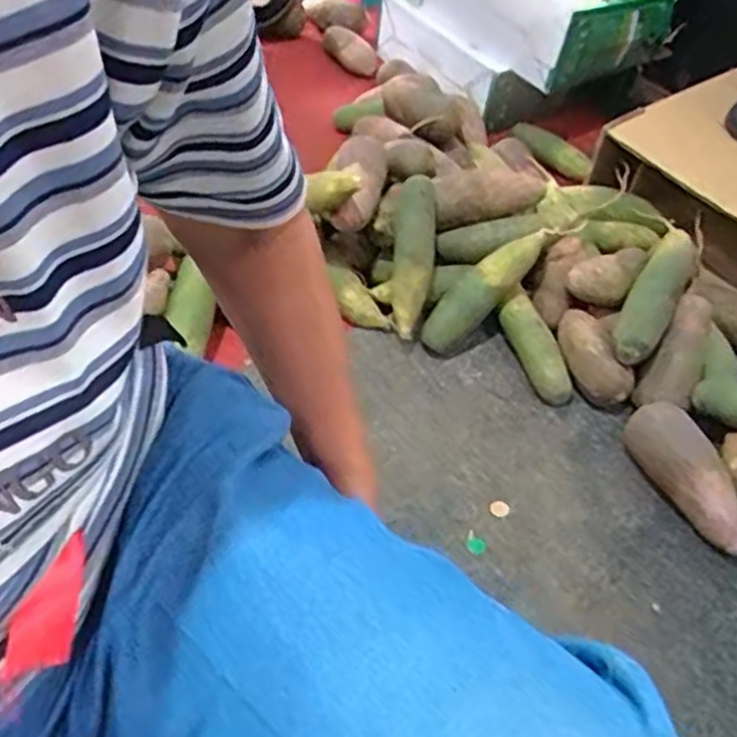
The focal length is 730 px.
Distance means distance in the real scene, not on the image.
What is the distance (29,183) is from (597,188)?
0.99 meters

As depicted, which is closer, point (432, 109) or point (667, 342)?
point (667, 342)

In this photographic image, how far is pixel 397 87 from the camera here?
3.875 ft

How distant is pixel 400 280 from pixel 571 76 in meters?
0.48

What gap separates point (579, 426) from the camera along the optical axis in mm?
897

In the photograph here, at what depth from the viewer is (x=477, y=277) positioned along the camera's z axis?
3.066 feet

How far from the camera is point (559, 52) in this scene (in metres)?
1.11

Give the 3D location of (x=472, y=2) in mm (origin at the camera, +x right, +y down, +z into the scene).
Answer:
(173, -608, 1186)

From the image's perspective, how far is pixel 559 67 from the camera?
3.645 feet

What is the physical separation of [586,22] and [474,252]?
45.9 cm

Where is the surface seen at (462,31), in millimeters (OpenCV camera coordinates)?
(158, -566, 1202)

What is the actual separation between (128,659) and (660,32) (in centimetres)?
122.4

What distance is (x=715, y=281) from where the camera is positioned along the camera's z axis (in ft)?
3.60

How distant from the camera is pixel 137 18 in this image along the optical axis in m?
0.20

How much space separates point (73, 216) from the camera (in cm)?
21.1

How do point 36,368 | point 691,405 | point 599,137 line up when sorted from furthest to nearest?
point 599,137
point 691,405
point 36,368

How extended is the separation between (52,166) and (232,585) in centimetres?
17.8

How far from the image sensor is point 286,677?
26.3 centimetres

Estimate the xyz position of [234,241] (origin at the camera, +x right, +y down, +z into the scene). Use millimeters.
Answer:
(-75, -71, 408)

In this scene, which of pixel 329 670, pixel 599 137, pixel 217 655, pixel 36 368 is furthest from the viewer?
pixel 599 137

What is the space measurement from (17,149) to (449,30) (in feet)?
3.87

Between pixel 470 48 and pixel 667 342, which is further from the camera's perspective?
pixel 470 48

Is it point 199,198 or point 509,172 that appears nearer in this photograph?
point 199,198
